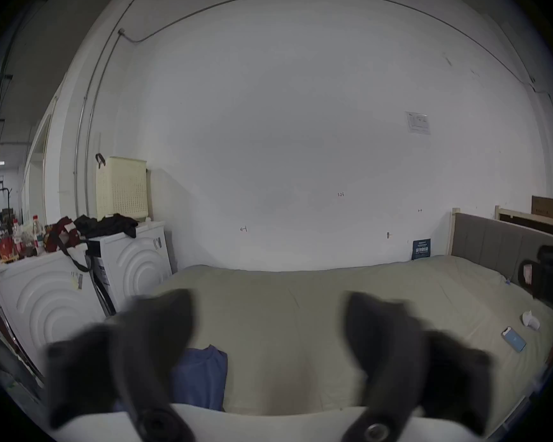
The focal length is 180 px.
Say whether the surface at (147, 179) is located less than 80 cm from the camera that shot this. Reply YES or NO.
NO
Say whether the surface at (335, 78) is located less than 50 cm from the camera that shot this. Reply YES or NO.
NO
Say whether the surface at (223, 297) is located less than 200 cm from the camera that shot this. Reply YES or NO.
YES
Say whether the surface at (341, 199) is located less than 80 cm from the camera that shot this. Reply YES or NO.
NO
Say whether the surface at (317, 250) is located less than 66 cm from the camera that shot this. Reply YES or NO.
NO
Say whether the surface at (264, 355) is located less than 30 cm from the camera that shot this. Reply YES or NO.
NO
